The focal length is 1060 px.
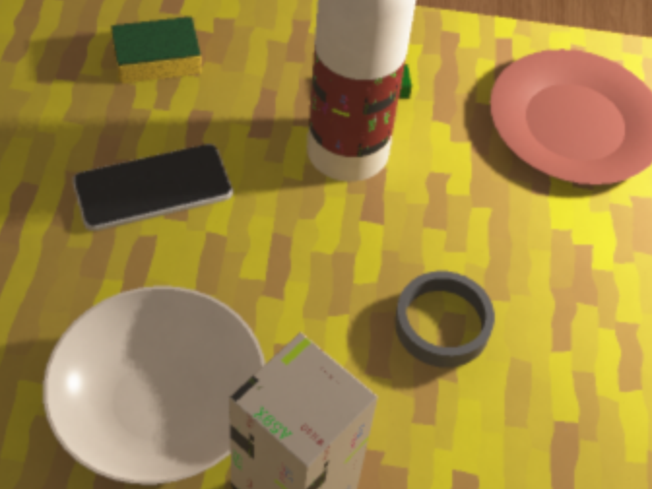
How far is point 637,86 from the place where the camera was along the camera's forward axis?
1197 millimetres

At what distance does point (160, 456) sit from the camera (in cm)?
92.4

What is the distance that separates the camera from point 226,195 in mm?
1085

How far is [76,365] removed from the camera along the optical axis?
0.953 m

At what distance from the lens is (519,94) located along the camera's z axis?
118.7 cm

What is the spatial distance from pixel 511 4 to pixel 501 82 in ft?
3.773

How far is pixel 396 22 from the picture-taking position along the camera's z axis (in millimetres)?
937

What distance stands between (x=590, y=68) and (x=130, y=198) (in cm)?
54.2

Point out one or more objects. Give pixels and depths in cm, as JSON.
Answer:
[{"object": "bowl", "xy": [150, 383], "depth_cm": 96.6}, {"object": "phone", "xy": [152, 187], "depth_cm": 108.4}, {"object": "bottle", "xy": [359, 49], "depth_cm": 95.4}]

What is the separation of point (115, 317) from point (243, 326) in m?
0.118

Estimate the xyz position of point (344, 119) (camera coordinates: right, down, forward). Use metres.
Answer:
(0.018, -0.122, 1.035)

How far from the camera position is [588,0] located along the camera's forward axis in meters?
2.291

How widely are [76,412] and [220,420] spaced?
0.405ft

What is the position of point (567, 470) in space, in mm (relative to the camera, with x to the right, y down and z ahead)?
(216, 202, 946)

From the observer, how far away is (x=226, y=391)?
37.84 inches
